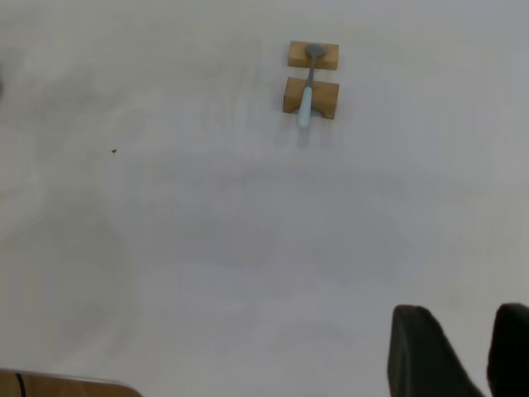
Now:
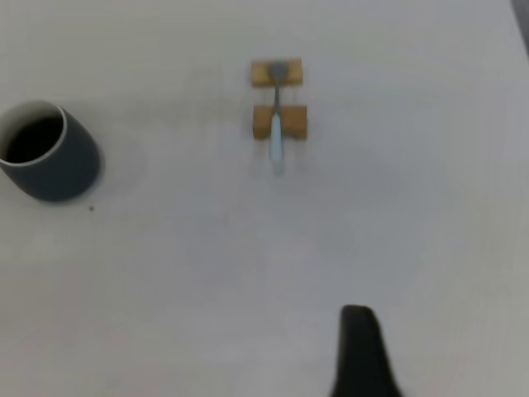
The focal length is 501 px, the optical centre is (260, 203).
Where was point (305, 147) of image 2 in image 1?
[331, 127]
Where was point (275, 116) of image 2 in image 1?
[308, 87]
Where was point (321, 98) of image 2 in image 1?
[353, 85]
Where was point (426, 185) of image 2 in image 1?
[448, 177]
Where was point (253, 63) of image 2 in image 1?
[292, 42]
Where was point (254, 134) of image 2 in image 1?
[284, 107]
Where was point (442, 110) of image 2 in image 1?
[471, 112]
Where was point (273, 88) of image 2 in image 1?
[307, 68]
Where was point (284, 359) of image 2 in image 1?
[284, 318]
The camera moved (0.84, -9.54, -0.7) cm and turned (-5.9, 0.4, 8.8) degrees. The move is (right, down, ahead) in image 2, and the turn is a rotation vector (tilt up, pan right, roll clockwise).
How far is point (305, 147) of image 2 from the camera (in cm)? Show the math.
In image 1: (331, 127)
Lens distortion: small
Without the rotation = (331, 127) rotated by (5.9, -0.4, -8.8) degrees = (312, 63)
Parallax in y = 63 - 147 = -84 px
Pixels from centre = 63 - 203 = -140 px
Depth = (focal length * move down - pixels from centre * move ahead) / parallax = (501 * (-9.54) - (-140) * (-0.7)) / (-84) = (-4779.54 - 98) / (-84) = -4877.54 / (-84) = 58.1 cm
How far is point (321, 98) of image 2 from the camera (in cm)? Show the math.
In image 1: (353, 85)
Lens distortion: small
Without the rotation = (353, 85) rotated by (5.9, -0.4, -8.8) degrees = (329, 16)
Parallax in y = 16 - 98 = -82 px
Pixels from centre = 16 - 203 = -187 px
Depth = (focal length * move down - pixels from centre * move ahead) / parallax = (501 * (-9.54) - (-187) * (-0.7)) / (-82) = (-4779.54 - 130.9) / (-82) = -4910.44 / (-82) = 59.9 cm
